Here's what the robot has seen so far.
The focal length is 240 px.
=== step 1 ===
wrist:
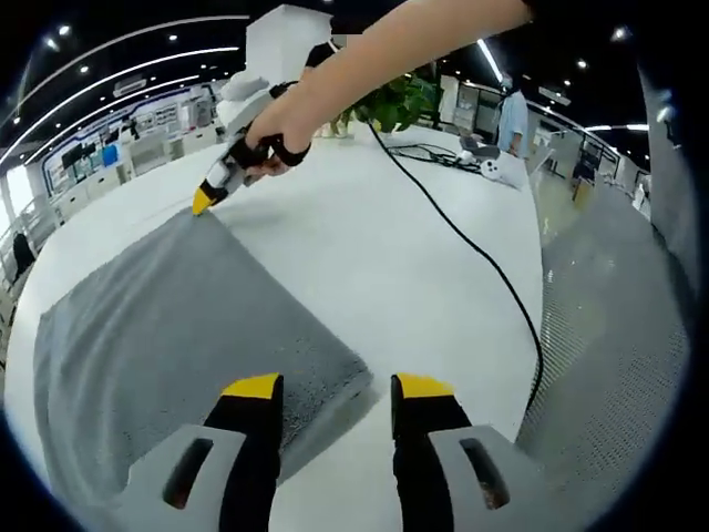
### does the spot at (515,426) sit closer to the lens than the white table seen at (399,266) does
yes

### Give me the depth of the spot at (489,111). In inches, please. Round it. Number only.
177

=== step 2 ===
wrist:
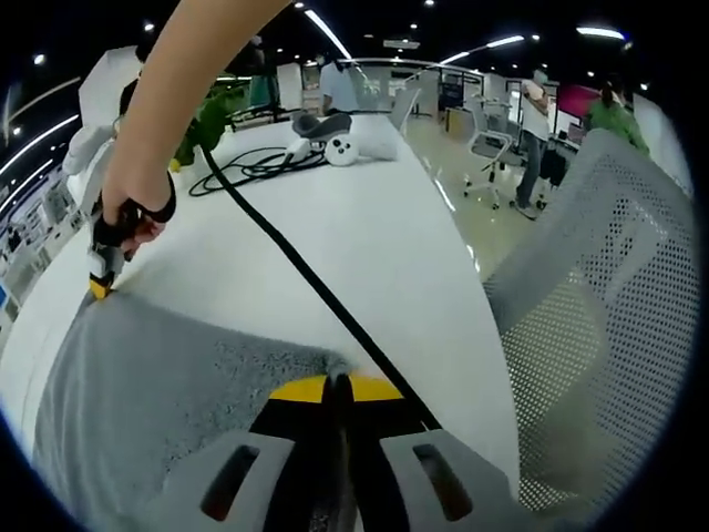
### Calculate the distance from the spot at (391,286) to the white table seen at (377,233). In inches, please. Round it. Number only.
3

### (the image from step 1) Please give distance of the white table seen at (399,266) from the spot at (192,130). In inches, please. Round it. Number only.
114

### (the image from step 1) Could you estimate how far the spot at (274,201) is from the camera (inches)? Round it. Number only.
13

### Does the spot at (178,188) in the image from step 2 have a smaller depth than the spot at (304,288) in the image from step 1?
no

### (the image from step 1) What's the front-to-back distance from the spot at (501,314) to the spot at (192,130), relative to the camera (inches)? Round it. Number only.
66

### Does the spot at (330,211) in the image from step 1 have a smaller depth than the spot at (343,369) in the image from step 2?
no

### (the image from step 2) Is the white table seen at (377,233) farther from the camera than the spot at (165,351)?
yes

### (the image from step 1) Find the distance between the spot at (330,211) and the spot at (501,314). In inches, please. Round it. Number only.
10

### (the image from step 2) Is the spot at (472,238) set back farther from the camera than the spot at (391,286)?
yes

